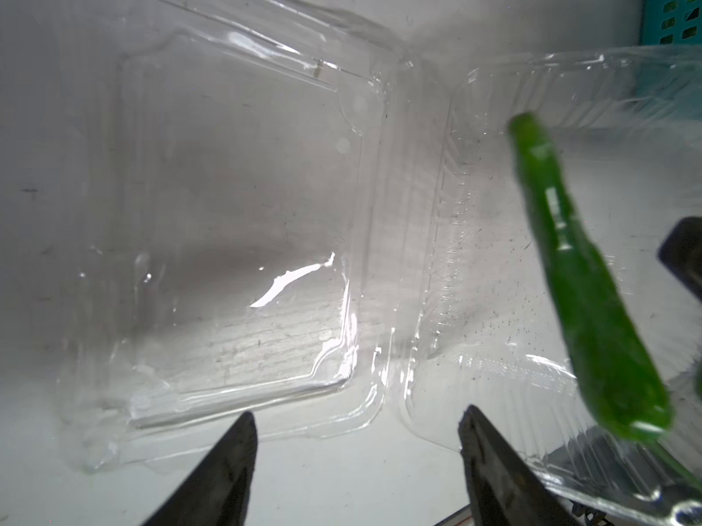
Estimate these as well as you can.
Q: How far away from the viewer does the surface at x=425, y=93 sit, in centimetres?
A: 15.5 cm
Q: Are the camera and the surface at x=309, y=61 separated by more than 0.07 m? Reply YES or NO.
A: YES
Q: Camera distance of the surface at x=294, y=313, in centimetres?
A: 14.6 cm
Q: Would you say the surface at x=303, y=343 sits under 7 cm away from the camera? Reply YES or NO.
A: NO
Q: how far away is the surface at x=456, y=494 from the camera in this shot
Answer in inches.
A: 9.5 in
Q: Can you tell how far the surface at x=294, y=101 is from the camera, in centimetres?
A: 12.6 cm
